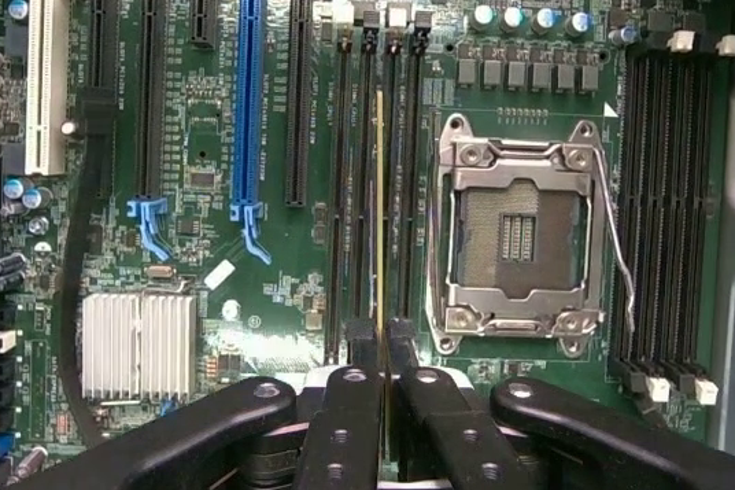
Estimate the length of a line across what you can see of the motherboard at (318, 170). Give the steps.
Physical span ~ 30.5 cm
Endpoints: (5, 168), (721, 174)
Apparent span = sqrt((721 - 5)**2 + (174 - 168)**2) = 716 px
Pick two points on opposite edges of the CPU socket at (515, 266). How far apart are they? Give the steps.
Physical span ~ 8.3 cm
Endpoints: (514, 335), (519, 140)
Apparent span = sqrt((519 - 514)**2 + (335 - 140)**2) = 195 px
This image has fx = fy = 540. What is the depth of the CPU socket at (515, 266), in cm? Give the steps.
Distance from the camera = focal length * physical span / apparent span = 540 * 8.3 / 195 = 23.0 cm
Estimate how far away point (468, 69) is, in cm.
22.3
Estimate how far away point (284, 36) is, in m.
0.227
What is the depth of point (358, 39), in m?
0.226
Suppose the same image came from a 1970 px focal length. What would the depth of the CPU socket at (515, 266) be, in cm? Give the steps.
Distance from the camera = focal length * physical span / apparent span = 1970 * 8.3 / 195 = 83.9 cm
